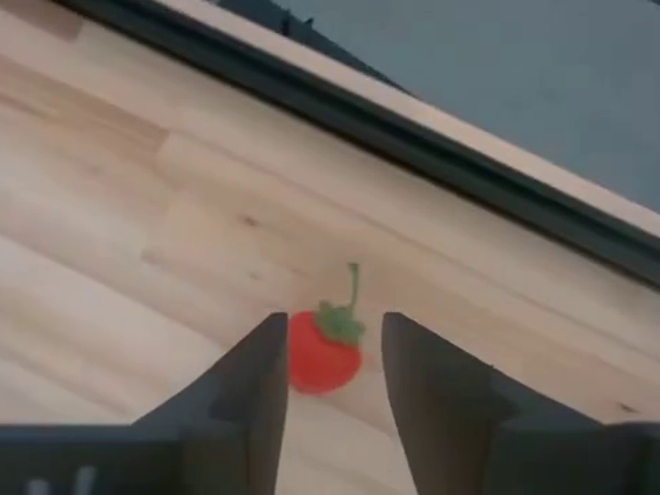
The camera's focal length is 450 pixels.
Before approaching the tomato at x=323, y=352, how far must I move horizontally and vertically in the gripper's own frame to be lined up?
1 millimetre right, 62 millimetres down
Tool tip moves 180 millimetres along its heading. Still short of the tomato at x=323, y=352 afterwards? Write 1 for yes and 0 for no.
0
